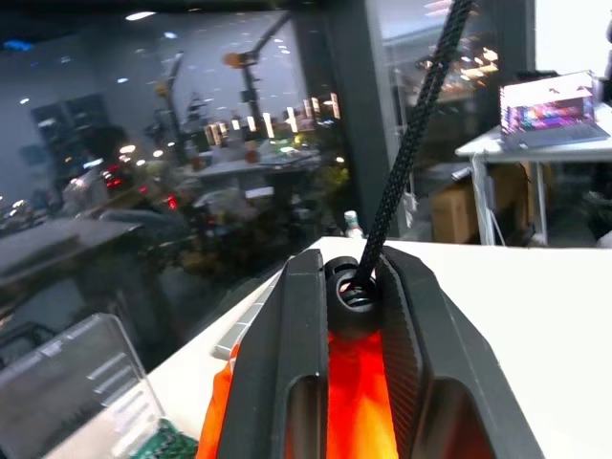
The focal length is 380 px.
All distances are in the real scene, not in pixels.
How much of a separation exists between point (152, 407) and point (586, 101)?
1690 millimetres

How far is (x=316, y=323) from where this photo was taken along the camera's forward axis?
0.067 m

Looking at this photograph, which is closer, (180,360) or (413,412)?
(413,412)

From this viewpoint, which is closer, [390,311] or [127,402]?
[390,311]

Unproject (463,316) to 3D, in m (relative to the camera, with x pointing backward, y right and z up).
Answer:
(-0.072, 0.030, -0.017)

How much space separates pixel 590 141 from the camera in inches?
49.48

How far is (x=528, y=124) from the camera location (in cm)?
148.4

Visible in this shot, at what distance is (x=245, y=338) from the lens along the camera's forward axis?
0.234ft

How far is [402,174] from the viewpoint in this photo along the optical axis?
0.089m

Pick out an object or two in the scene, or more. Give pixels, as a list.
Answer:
- dark drawstring cord (412, 144)

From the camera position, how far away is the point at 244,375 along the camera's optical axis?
2.46 inches

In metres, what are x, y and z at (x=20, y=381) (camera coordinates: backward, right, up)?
(-0.278, -0.212, -0.113)

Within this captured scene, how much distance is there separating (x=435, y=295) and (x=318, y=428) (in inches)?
1.30

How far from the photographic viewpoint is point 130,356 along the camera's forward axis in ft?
1.125

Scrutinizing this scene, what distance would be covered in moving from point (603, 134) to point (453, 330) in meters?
1.571

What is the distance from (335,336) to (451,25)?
0.078m

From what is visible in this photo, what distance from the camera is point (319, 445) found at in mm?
63

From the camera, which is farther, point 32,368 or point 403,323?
point 32,368
